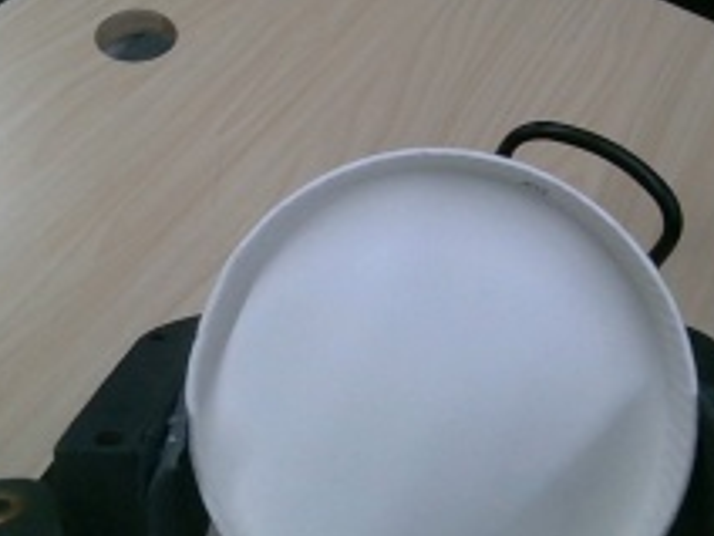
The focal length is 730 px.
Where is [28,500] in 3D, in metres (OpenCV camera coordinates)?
(-0.030, 0.021, 0.065)

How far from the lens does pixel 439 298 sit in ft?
0.27

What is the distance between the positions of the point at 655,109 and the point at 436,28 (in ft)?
0.48

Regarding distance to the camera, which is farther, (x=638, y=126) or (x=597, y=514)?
(x=638, y=126)

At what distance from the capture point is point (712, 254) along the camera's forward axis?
1.306 feet

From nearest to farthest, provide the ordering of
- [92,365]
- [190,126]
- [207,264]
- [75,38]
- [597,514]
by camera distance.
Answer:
[597,514] → [92,365] → [207,264] → [190,126] → [75,38]

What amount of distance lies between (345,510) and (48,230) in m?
0.33

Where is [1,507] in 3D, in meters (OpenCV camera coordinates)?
(-0.032, 0.022, 0.065)

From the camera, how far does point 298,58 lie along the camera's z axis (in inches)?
18.00

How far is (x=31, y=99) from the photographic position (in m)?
0.42

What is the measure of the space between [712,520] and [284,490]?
0.150 ft

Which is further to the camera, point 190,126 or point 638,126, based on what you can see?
point 638,126

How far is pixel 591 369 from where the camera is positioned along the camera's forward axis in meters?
0.08

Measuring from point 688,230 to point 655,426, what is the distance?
36.2cm

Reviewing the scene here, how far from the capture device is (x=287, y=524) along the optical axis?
0.08 meters

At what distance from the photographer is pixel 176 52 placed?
0.45 meters

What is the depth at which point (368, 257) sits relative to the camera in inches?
3.26

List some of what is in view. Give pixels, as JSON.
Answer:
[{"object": "holder", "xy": [594, 170]}]
